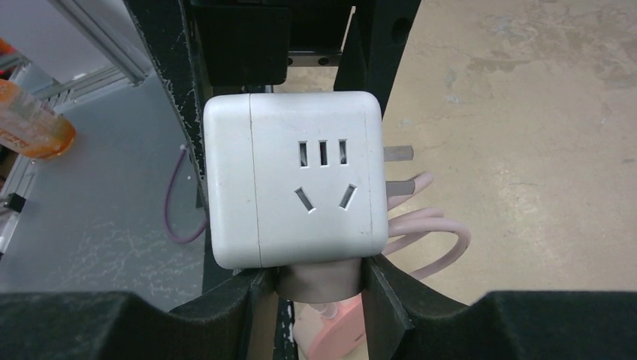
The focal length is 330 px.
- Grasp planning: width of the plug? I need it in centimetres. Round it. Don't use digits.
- six centimetres
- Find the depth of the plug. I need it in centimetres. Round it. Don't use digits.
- ten centimetres
